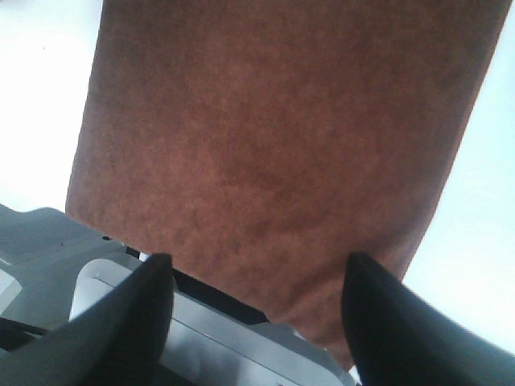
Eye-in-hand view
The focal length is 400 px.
### my fingertips and the towel near 273,137: how far apart (inches)?
7.1

